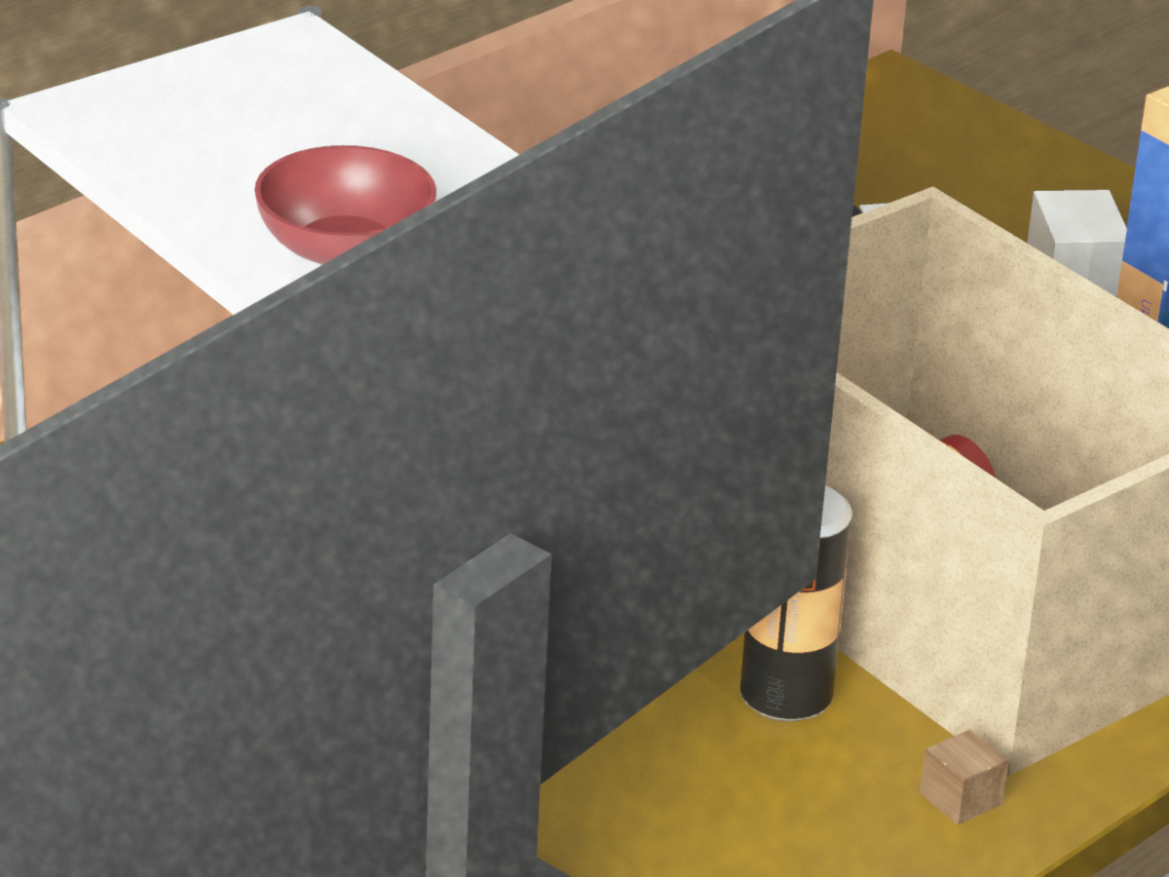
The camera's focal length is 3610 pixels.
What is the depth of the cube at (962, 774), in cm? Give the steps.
Real size ≈ 5.1 cm
Edges: (929, 747), (999, 805)
Size in pixels = √((999 − 929)² + (805 − 747)²) = 91 px
Depth = focal length × real size ÷ size in pixels = 3610 × 5.1 ÷ 91 = 202.3 cm
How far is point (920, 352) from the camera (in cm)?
225.4
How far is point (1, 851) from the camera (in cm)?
147.1
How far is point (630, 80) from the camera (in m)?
2.520
